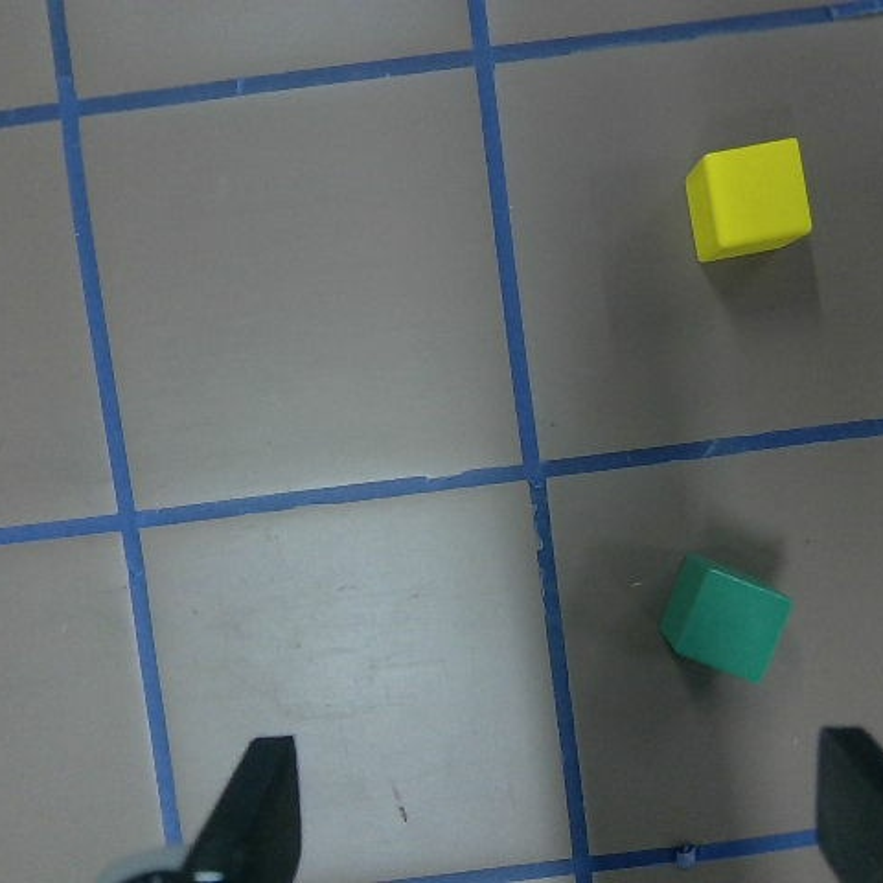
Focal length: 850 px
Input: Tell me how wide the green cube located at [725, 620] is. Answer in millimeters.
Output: 62 millimeters
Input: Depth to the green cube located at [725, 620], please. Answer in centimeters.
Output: 45.2 centimeters
